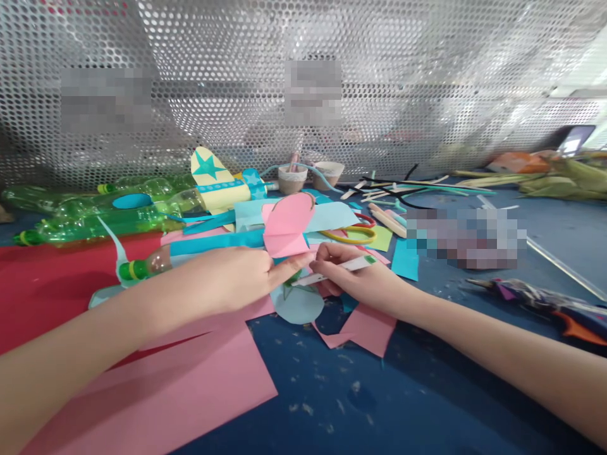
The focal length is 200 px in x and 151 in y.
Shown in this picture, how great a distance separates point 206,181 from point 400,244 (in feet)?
1.24

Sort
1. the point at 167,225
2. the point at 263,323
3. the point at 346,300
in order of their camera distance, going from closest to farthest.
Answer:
1. the point at 263,323
2. the point at 346,300
3. the point at 167,225

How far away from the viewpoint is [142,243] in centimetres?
26.4

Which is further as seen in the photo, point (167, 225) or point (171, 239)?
point (167, 225)

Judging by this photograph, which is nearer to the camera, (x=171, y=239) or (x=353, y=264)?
(x=353, y=264)

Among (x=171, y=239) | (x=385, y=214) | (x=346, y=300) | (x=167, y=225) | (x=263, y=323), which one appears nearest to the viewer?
(x=263, y=323)

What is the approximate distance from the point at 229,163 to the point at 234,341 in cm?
93.6

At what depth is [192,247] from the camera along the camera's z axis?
20.7 centimetres

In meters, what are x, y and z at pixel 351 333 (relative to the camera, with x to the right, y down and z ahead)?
(0.046, 0.142, 0.212)

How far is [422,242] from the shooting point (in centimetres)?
38.8

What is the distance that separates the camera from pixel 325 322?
21.8cm

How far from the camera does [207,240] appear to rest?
21.5 centimetres

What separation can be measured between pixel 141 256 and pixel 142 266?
3.4 cm

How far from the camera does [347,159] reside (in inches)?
30.82

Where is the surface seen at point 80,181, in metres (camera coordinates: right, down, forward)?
(-0.623, -0.175, 0.455)

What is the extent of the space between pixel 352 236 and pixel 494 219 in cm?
27.1

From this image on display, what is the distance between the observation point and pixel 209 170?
396 mm

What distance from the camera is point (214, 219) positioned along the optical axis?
0.36 m

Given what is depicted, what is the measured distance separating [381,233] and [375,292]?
0.20 meters

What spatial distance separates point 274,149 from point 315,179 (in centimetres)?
51.9

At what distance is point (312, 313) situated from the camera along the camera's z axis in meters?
0.22

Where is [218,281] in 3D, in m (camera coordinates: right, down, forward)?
(-0.060, 0.051, 0.133)
